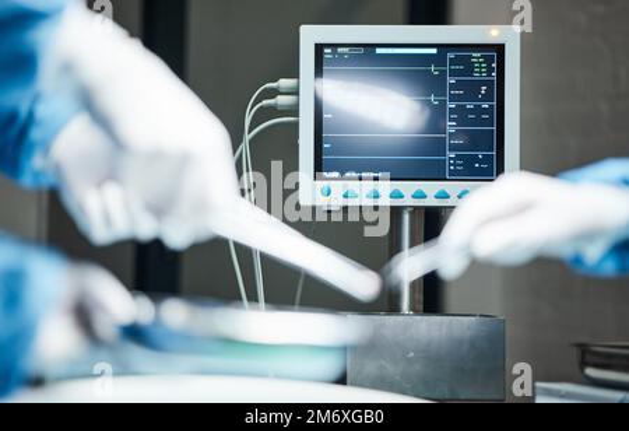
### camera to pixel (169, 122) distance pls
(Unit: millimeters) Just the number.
2164

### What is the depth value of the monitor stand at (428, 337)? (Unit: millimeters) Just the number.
2244

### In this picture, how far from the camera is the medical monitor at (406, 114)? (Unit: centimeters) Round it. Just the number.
232

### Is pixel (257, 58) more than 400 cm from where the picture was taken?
nope

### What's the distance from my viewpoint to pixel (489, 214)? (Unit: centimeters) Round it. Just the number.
229

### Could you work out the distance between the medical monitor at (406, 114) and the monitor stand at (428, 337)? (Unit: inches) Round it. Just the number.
13

